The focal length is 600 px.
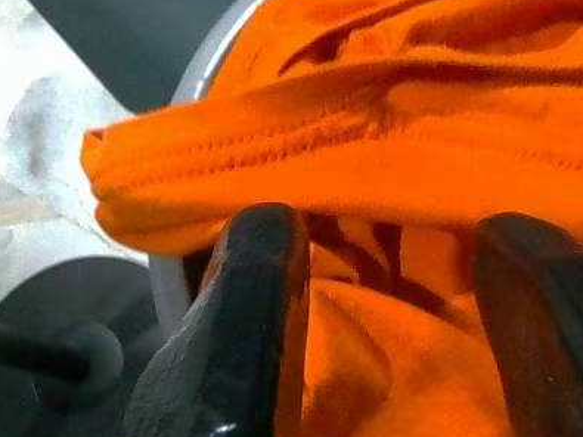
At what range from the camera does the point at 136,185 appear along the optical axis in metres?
0.17

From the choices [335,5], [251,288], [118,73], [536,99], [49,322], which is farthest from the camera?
[49,322]

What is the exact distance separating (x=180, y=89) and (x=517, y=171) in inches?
6.47

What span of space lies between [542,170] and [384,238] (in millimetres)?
54

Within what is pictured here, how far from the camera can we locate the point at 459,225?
155 millimetres

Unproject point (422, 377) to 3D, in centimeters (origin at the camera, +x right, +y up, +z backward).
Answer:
(3.2, -3.8, -14.2)

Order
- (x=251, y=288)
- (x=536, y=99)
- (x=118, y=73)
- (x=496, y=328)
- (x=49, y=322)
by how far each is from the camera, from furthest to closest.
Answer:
1. (x=49, y=322)
2. (x=118, y=73)
3. (x=536, y=99)
4. (x=496, y=328)
5. (x=251, y=288)

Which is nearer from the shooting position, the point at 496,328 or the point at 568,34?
the point at 496,328

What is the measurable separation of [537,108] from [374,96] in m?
0.05

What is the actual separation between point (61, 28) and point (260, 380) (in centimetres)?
33.0

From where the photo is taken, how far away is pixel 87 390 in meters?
0.78

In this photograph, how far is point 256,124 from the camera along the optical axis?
0.17 metres

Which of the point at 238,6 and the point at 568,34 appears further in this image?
the point at 238,6

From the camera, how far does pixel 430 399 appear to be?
0.14 meters

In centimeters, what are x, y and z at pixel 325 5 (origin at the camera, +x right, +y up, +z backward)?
(1.3, 8.0, -22.1)

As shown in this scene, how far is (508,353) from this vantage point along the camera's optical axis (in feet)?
0.28

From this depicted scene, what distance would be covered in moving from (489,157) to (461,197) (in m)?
0.01

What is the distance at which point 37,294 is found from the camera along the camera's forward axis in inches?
32.50

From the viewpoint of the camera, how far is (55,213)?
2.932 ft

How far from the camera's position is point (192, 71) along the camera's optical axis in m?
0.27

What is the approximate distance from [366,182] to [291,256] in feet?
0.29

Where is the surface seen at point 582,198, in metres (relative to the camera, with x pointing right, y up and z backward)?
(0.075, 0.005, -0.146)

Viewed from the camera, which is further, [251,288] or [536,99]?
[536,99]
